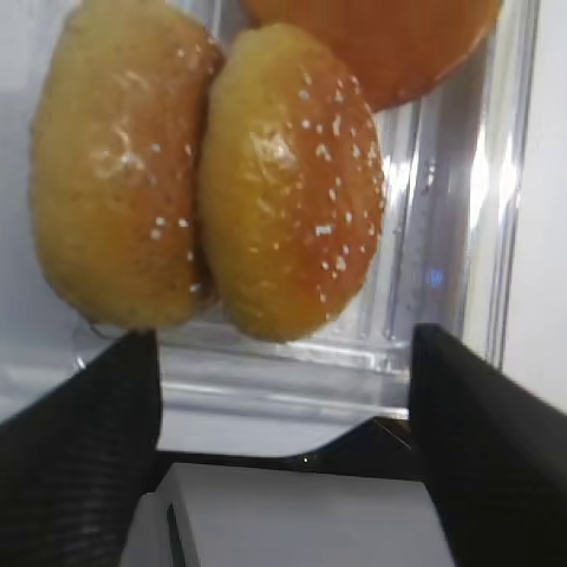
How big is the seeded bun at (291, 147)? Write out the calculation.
Real size ≈ 9.0 cm
Edge pixels: (291, 26), (291, 340)
Size in pixels = 340 − 26 = 314 px
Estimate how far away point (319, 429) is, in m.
0.228
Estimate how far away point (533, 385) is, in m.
0.250
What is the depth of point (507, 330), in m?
0.249
